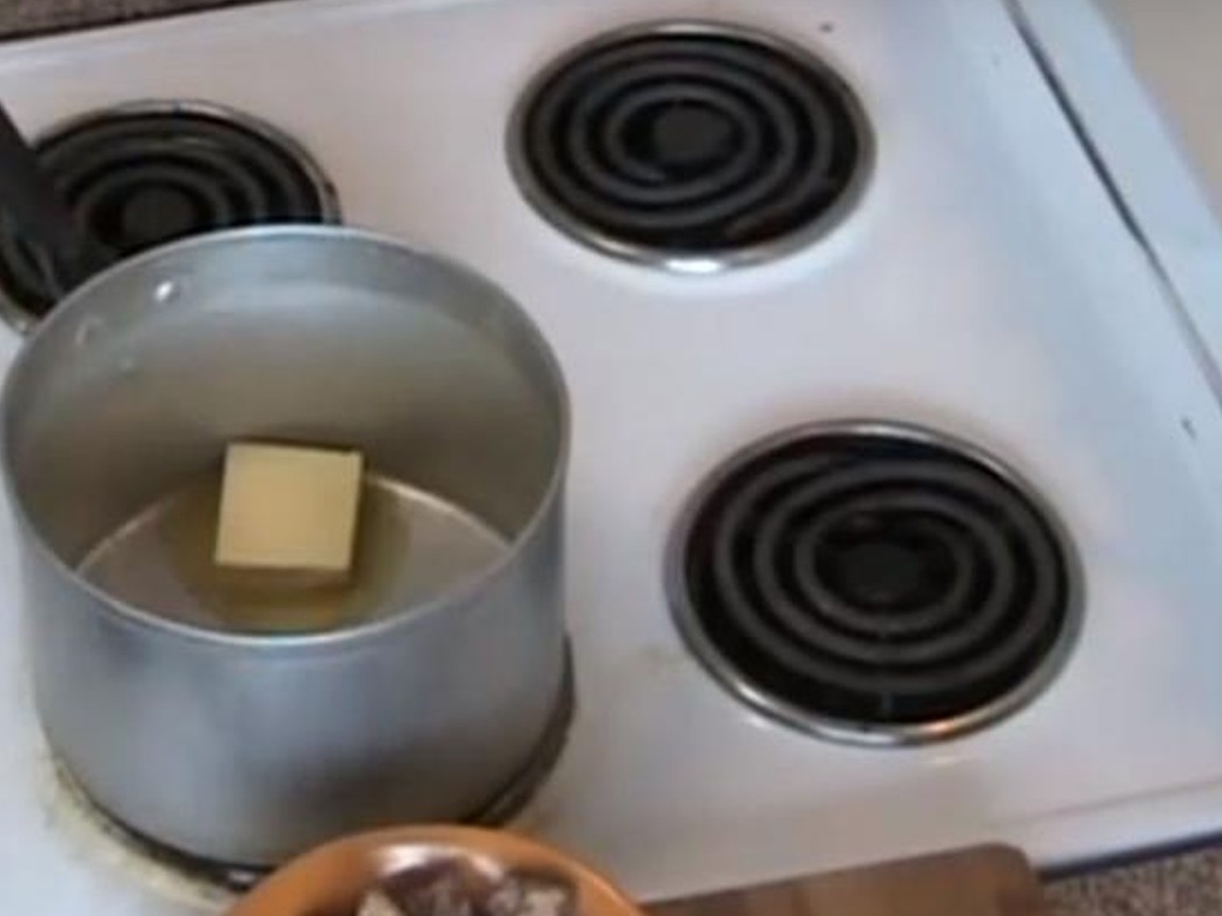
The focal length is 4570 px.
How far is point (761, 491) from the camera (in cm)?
179.8
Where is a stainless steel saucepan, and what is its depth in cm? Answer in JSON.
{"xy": [269, 658], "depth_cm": 155.3}
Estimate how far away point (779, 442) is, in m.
1.812
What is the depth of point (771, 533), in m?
1.786
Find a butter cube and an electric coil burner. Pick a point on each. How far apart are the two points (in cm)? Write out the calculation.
Butter cube: pixel (289, 509), depth ≈ 169.9 cm
Electric coil burner: pixel (874, 584), depth ≈ 177.7 cm
Difference in the image plane ≈ 22.7 cm
Depth difference = 177.7 - 169.9 = 7.8 cm
Straight-line distance = sqrt(difference in the image plane^2 + depth difference^2) = sqrt(22.7^2 + 7.8^2) = 24.0 cm
